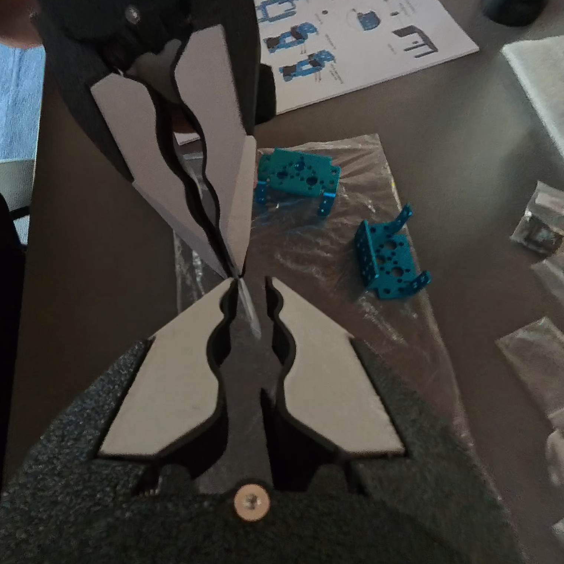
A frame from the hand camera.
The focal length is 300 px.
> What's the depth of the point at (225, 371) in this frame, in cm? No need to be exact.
19
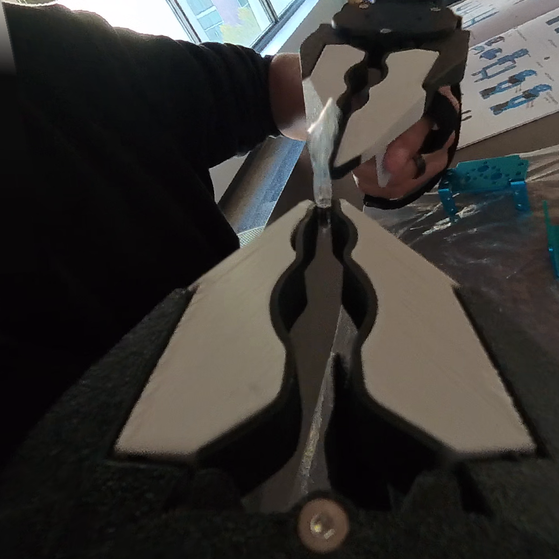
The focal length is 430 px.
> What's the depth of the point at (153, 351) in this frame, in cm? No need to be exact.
8
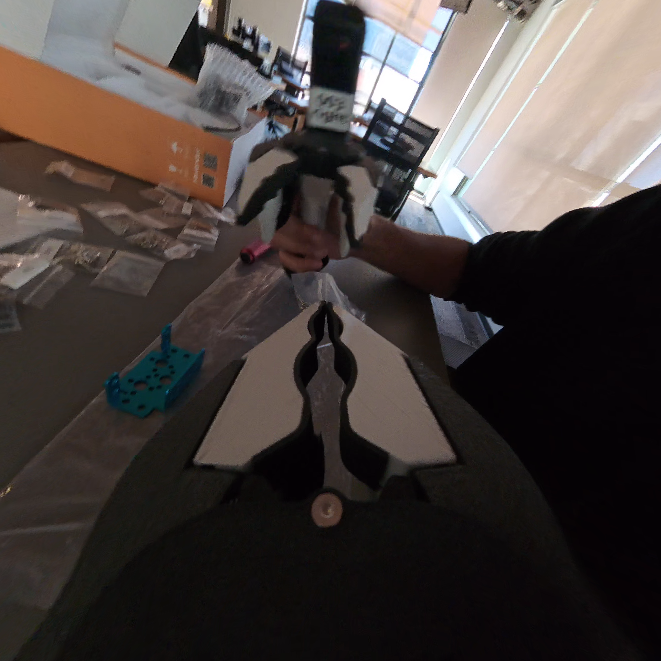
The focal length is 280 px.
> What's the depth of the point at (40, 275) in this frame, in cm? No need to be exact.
21
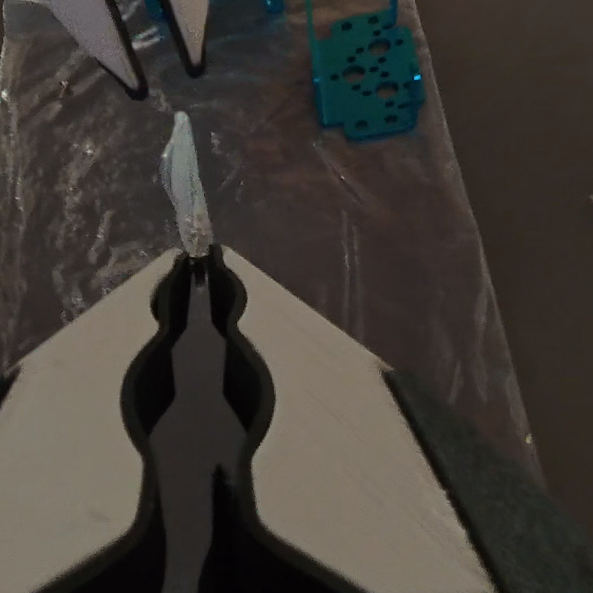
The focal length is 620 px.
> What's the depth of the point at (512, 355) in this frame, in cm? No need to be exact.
19
